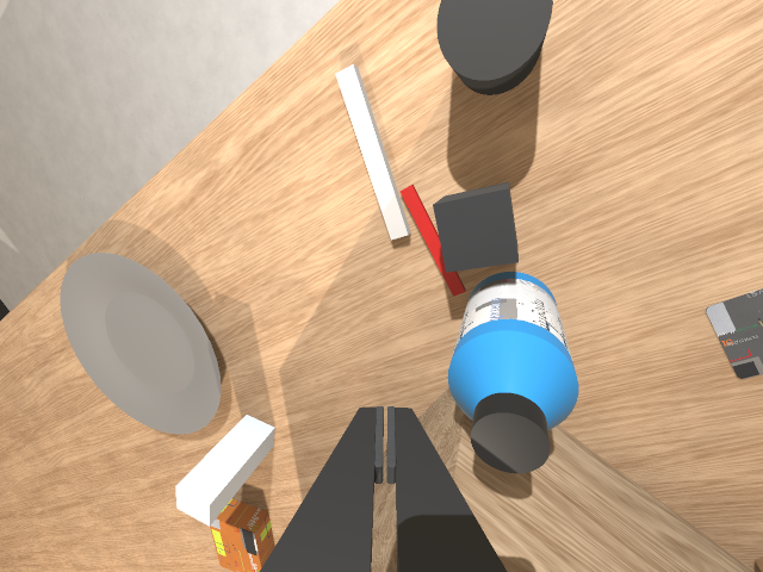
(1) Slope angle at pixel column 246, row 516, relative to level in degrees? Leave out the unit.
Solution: 90
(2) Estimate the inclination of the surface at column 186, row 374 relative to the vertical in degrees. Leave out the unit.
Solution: 89
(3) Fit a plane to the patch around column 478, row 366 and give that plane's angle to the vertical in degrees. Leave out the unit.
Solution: 34
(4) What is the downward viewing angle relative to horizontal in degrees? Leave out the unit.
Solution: 62
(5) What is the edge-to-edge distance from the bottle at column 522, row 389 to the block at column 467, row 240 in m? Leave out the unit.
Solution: 0.02
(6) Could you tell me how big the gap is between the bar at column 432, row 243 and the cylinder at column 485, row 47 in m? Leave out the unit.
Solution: 0.07
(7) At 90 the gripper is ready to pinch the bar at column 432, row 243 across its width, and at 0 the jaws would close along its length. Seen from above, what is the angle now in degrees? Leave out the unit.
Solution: 60
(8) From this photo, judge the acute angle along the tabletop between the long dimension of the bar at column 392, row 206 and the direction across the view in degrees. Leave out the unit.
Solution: 70
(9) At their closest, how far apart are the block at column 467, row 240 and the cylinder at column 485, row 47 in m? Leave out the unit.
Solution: 0.05
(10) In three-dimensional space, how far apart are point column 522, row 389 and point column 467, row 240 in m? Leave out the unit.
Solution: 0.09
